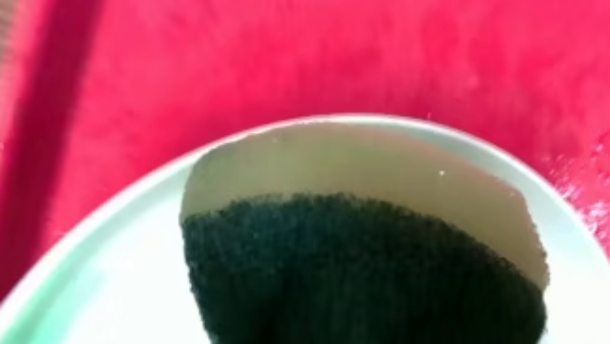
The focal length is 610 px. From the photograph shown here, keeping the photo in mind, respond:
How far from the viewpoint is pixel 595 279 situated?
0.167 m

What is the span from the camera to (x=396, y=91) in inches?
6.45

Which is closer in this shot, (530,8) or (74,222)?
(74,222)

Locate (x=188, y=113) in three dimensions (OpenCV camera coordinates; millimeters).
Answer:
(-27, -14, 145)

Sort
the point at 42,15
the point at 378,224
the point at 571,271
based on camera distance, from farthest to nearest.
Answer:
the point at 571,271 → the point at 42,15 → the point at 378,224

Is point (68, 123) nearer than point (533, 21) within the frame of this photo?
Yes

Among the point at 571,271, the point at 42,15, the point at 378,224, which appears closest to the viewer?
the point at 378,224

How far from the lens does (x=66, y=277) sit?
0.137 meters

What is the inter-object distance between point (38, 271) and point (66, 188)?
0.019 metres

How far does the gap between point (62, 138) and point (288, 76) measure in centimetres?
5.5

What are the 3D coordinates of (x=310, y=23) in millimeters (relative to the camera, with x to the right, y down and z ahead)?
(1, -37, 155)

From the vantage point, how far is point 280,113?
0.153 m

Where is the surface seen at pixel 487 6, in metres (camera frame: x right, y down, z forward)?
(0.051, -0.046, 0.173)

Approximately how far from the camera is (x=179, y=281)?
0.142 meters

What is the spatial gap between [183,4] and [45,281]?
7.0 cm

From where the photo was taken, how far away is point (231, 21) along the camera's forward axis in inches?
5.83

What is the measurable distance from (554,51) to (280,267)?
0.135 m

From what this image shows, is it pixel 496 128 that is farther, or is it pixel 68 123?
pixel 496 128

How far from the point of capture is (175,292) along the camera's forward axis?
0.142 metres

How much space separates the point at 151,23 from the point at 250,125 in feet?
0.107

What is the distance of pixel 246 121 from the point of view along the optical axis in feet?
0.492

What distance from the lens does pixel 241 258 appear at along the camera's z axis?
0.081 metres
